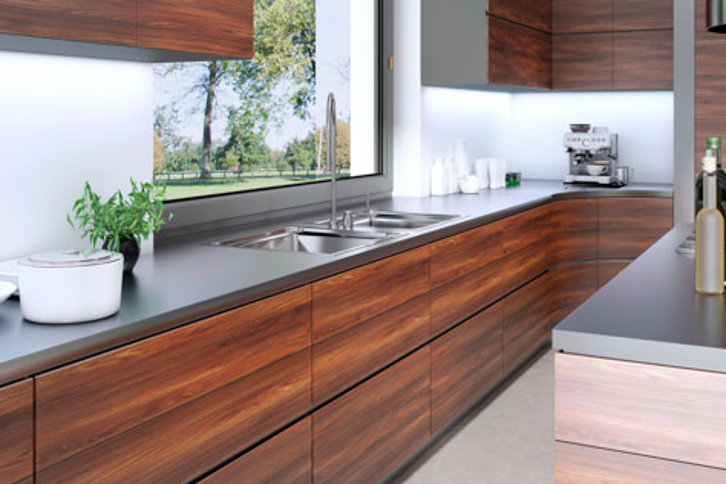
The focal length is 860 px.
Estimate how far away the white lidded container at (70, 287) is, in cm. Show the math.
Edge pixels: (16, 284), (123, 284)
Real span ≈ 21.6 cm
Apparent span = 123 − 16 = 107 px
Distance = focal length × real span / apparent span = 860 × 21.6 / 107 = 173.6 cm
